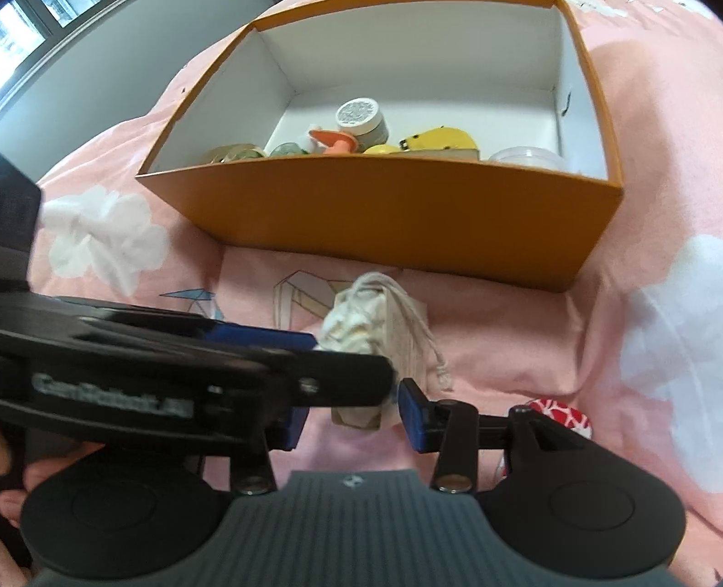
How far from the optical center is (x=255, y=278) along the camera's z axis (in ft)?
0.862

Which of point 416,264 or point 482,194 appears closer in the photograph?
point 482,194

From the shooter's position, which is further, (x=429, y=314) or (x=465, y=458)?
(x=429, y=314)

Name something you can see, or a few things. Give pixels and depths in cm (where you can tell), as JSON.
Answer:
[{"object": "white jar", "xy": [360, 116], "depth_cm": 26.1}, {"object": "clear round container", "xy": [527, 158]}, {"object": "orange box", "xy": [383, 208], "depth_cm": 17.4}, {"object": "yellow toy", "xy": [438, 142]}]

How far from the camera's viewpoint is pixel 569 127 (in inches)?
7.54

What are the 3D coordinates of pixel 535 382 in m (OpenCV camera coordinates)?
(0.097, 0.049, 0.168)

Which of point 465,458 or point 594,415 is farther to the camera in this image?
point 594,415

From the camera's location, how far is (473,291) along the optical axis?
8.04 inches

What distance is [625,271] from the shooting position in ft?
0.412

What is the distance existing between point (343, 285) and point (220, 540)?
8.23 inches

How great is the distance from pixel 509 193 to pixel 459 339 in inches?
3.72

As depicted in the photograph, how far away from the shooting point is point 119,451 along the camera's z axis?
55 millimetres

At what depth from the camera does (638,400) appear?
115 mm

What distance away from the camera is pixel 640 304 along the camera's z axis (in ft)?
0.377

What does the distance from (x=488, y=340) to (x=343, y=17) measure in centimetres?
30.5

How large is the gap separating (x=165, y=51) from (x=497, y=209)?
5.588ft

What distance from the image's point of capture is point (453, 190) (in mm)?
141

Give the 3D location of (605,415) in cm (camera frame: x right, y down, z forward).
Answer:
(12.8, 6.2, 13.6)
